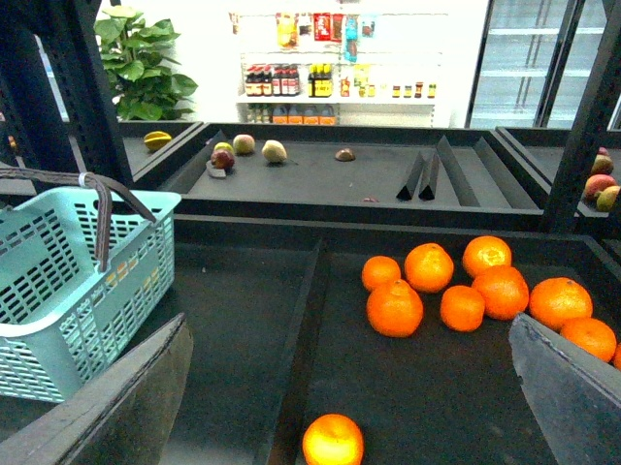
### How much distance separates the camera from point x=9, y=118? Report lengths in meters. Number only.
0.797

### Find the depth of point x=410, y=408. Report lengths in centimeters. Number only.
55.7

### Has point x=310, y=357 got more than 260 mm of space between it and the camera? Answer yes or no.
Yes.

